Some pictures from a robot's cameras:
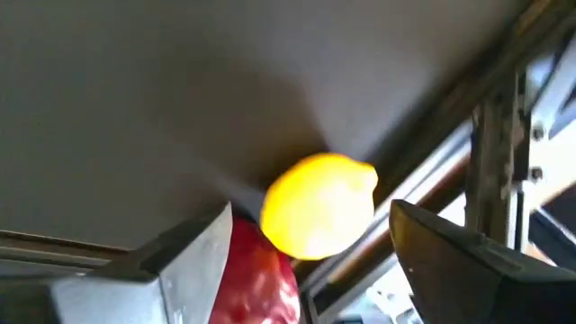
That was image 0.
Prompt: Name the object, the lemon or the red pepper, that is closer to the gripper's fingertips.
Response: the lemon

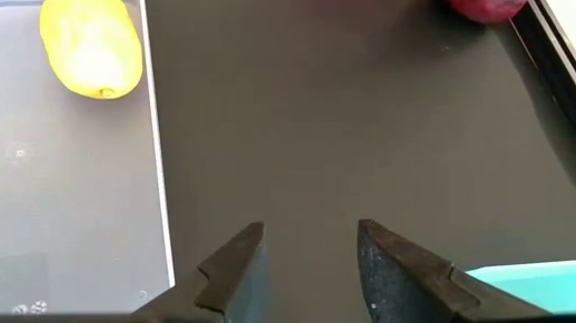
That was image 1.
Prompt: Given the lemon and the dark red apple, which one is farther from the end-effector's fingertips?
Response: the dark red apple

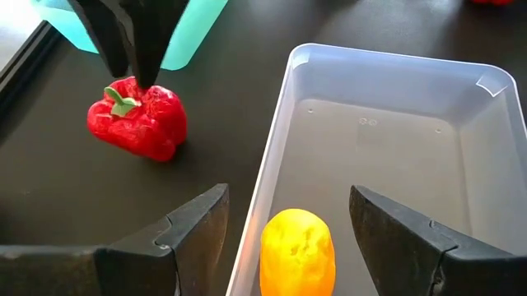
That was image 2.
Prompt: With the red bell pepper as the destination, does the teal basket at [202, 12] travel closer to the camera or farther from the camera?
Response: closer

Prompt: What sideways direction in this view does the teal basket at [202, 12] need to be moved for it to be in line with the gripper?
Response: right

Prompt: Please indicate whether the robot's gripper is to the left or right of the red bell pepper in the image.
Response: right

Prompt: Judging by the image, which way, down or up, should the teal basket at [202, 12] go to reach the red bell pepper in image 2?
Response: down

